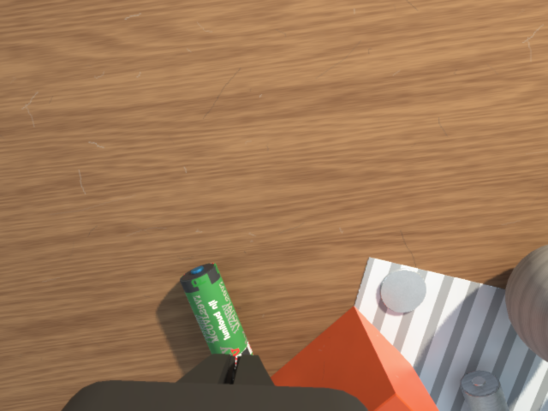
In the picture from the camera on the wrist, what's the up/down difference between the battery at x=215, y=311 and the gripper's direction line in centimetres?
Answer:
Up by 1.0 centimeters.
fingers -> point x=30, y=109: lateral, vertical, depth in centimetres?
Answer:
Left by 9.7 centimeters; up by 10.1 centimeters; forward by 4.2 centimeters.
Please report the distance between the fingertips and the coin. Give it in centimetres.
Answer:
About 9.0 centimeters.
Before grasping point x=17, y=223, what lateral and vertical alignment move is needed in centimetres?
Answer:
Left by 10.9 centimeters; up by 4.7 centimeters.
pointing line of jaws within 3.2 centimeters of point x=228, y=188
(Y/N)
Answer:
N.
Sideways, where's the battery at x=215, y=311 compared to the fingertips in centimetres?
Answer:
Left by 1.2 centimeters.
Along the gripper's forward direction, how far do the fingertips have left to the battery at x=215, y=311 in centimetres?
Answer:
About 2.6 centimeters.
